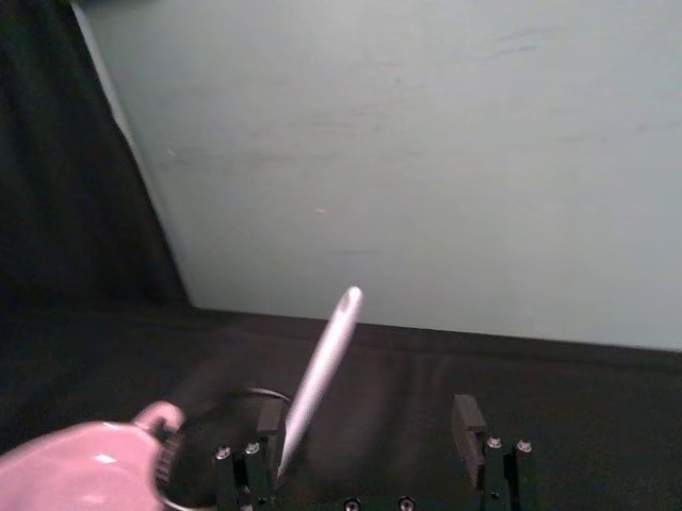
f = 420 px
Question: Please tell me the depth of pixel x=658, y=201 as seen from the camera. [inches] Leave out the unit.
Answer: 23.9

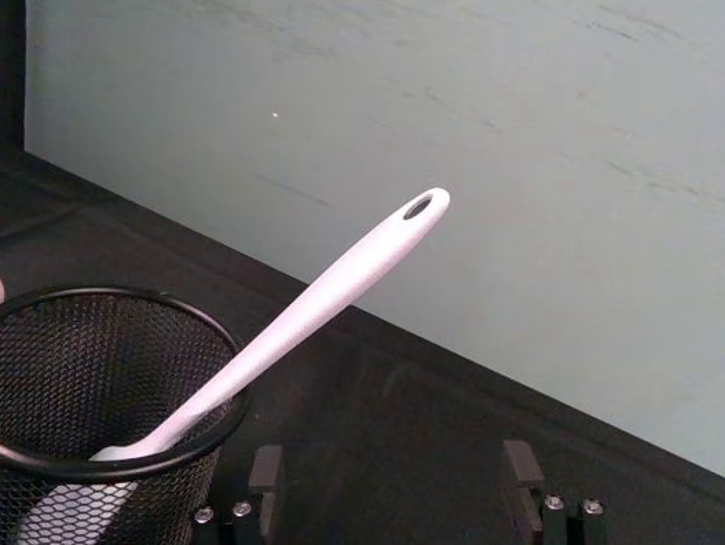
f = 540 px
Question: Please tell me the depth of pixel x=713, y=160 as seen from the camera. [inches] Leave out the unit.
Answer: 23.6

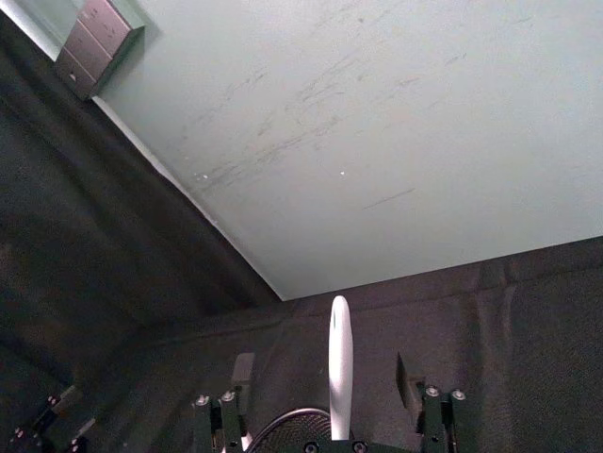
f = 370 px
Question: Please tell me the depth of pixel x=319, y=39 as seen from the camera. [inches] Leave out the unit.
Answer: 23.7

